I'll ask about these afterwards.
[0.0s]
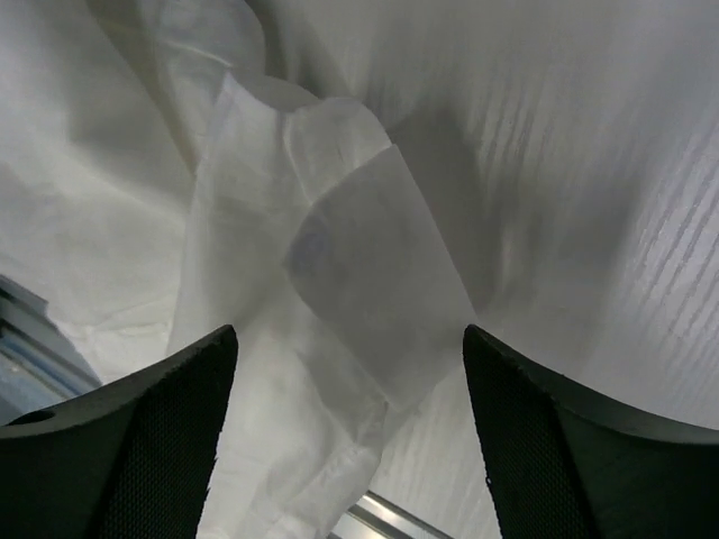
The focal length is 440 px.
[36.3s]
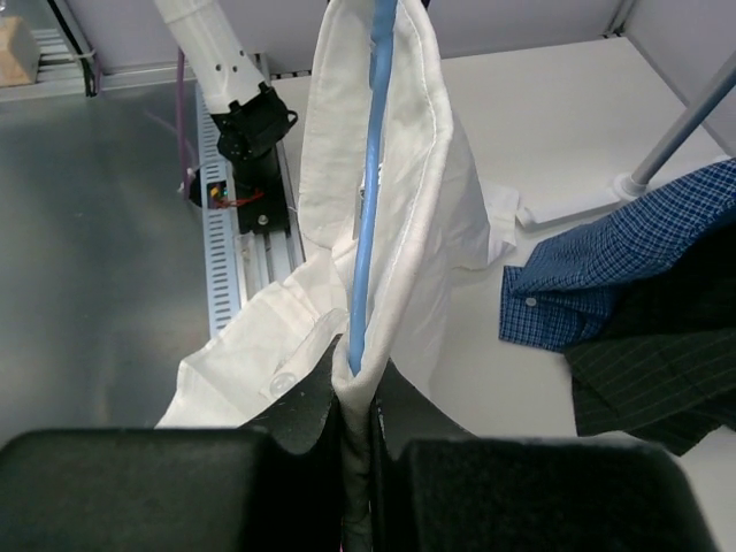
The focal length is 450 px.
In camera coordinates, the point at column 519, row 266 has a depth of 61 cm.
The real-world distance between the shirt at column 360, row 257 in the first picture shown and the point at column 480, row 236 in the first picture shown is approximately 6 cm.
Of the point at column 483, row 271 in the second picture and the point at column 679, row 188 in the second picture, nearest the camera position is the point at column 679, row 188 in the second picture.
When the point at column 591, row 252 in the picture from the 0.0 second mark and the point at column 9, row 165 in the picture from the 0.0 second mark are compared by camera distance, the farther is the point at column 9, row 165 in the picture from the 0.0 second mark.
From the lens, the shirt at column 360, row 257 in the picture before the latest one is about 13 cm away.
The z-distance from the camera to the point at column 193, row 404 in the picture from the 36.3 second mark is 49 cm.
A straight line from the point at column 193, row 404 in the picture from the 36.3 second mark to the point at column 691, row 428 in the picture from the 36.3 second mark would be 55 cm long.
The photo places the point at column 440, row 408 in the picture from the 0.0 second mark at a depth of 19 cm.
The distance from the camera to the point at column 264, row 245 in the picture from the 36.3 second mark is 61 cm.
